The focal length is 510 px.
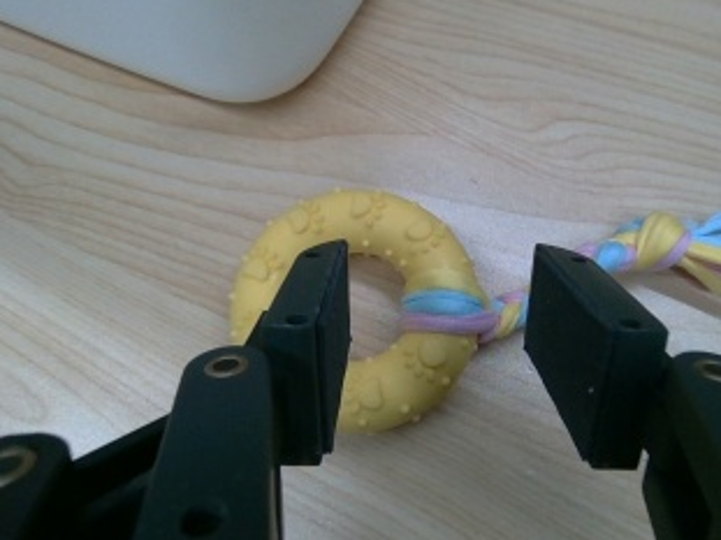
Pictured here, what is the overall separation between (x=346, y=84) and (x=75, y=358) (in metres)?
0.126

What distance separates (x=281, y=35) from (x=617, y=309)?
0.440 ft

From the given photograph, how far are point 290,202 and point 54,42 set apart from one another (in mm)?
119

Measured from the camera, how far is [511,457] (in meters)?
0.137

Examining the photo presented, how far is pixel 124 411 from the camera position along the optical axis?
0.152 meters

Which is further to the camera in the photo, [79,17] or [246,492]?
[79,17]

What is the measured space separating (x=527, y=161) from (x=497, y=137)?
1.3 centimetres

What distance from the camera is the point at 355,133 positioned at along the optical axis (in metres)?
0.176

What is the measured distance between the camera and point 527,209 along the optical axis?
0.160 metres

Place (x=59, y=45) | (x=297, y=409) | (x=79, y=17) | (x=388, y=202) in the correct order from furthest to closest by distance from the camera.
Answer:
(x=59, y=45) > (x=79, y=17) > (x=388, y=202) > (x=297, y=409)

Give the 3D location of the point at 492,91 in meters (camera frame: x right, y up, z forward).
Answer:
(0.047, 0.064, 0.176)

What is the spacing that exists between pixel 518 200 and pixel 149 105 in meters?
0.136

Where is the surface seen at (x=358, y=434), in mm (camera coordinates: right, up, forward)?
(0, -46, 143)

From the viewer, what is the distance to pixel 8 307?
166 millimetres

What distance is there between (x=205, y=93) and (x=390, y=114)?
64mm

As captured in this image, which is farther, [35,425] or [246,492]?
[35,425]

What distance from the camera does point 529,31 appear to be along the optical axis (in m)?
0.183

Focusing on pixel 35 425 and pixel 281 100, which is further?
pixel 281 100

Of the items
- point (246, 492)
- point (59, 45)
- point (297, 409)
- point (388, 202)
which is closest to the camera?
point (246, 492)

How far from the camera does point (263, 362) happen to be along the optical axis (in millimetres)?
73

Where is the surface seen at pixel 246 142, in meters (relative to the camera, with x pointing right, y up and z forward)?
(-0.039, 0.045, 0.179)

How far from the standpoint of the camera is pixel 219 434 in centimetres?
6.0

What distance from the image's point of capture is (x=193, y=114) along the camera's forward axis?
185mm
